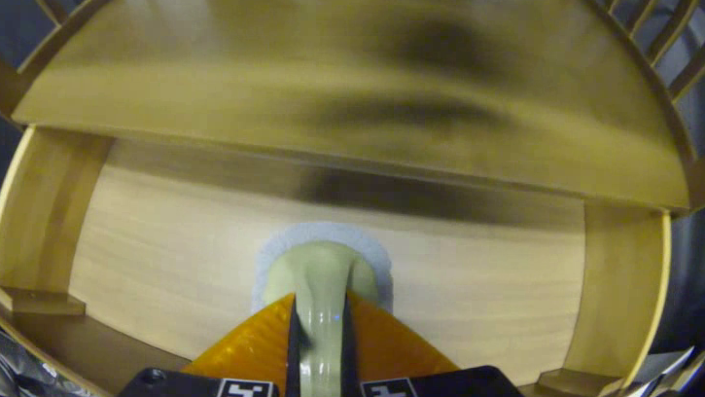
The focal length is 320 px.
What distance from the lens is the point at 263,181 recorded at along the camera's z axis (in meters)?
0.278

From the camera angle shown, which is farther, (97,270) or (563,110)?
(97,270)

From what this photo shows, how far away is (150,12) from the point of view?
180mm

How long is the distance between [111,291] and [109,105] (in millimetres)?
206

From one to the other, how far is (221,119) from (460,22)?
0.589 feet

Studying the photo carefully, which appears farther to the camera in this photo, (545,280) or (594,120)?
(545,280)

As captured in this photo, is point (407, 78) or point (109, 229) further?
point (109, 229)

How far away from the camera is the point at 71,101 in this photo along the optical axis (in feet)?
0.487

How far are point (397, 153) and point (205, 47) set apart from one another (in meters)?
0.144

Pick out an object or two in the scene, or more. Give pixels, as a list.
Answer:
- light grey plate (374, 251)
- pale green handle (321, 275)

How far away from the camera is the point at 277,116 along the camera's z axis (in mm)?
151

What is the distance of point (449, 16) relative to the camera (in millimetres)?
188

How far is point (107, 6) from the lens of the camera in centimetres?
18.6

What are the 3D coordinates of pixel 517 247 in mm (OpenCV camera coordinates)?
(156, 54, 269)

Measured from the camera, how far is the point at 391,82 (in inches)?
6.36

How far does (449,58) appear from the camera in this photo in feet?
0.562

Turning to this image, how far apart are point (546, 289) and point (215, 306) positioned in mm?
302

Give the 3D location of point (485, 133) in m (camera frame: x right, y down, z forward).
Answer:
(0.070, -0.038, 0.154)
